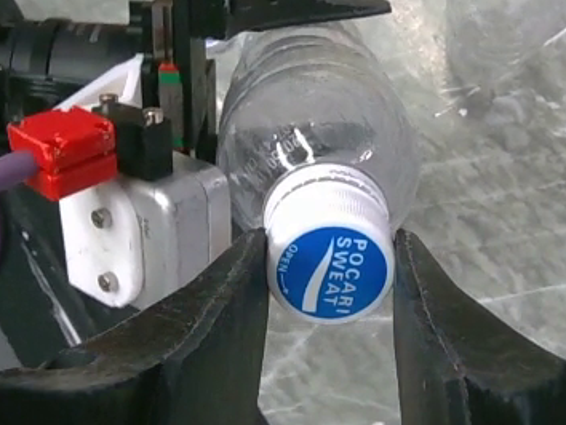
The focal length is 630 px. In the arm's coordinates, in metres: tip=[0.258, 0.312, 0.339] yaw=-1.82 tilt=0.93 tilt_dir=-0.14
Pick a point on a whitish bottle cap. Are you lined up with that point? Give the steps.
Whitish bottle cap: at (325, 213)
Going straight down, the gripper lands at: (329, 246)
Error right in the picture ≈ 0.002 m
Error up in the picture ≈ 0.009 m
Picture right, in the arm's axes = (cos(yaw), sin(yaw)) = (cos(-1.82), sin(-1.82)) = (-0.247, -0.969)
Picture up, in the arm's axes = (-sin(yaw), cos(yaw)) = (0.969, -0.247)
Move = error right × picture right + error up × picture up = 0.002 × (-0.247, -0.969) + 0.009 × (0.969, -0.247) = (0.008, -0.004) m
Target = tip + move = (0.258, 0.312) + (0.008, -0.004) = (0.266, 0.308) m
Distance to move = √(0.008² + (-0.004)²) = 0.009 m
Lined up (within 0.02 m)? 0.009 < 0.02, so yes
